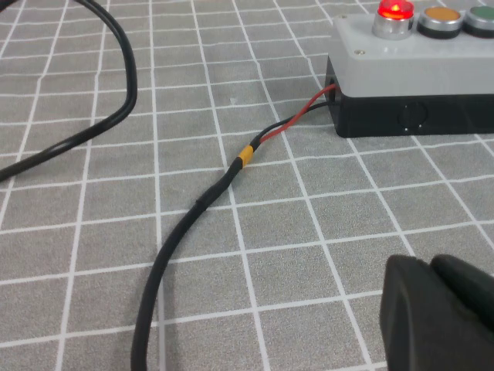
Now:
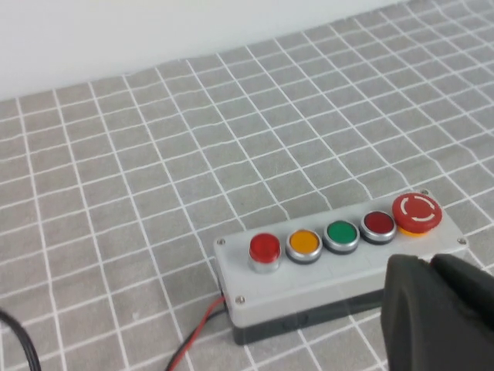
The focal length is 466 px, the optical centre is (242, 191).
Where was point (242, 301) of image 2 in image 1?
[362, 54]
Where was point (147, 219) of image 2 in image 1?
[256, 42]
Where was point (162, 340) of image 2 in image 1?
[258, 120]
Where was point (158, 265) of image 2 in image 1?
[262, 73]
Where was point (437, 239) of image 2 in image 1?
out of view
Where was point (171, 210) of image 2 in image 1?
[282, 39]
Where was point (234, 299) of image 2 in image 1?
[352, 51]
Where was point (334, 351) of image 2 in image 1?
[453, 156]
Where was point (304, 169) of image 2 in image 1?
hidden
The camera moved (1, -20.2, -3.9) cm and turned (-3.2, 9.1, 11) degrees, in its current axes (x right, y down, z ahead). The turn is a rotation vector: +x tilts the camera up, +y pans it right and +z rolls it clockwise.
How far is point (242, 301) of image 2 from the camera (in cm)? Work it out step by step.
Match in image 1: (362, 54)
Lens distortion: small
Corrected for the turn = (362, 54) rotated by (3.2, -9.1, -11) degrees = (257, 15)
Parallax in y = 15 - 301 = -286 px
Pixels from centre = 15 - 191 = -176 px
Depth = (focal length · move down - pixels from centre · move ahead) / parallax = (466 · (-20.2) - (-176) · (-3.9)) / (-286) = (-9413.2 - 686.4) / (-286) = -10099.6 / (-286) = 35.3 cm
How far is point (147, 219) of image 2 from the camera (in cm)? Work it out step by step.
Match in image 1: (256, 42)
Lens distortion: small
Corrected for the turn = (256, 42) rotated by (3.2, -9.1, -11) degrees = (149, 18)
Parallax in y = 18 - 219 = -201 px
Pixels from centre = 18 - 191 = -173 px
Depth = (focal length · move down - pixels from centre · move ahead) / parallax = (466 · (-20.2) - (-173) · (-3.9)) / (-201) = (-9413.2 - 674.7) / (-201) = -10087.9 / (-201) = 50.2 cm
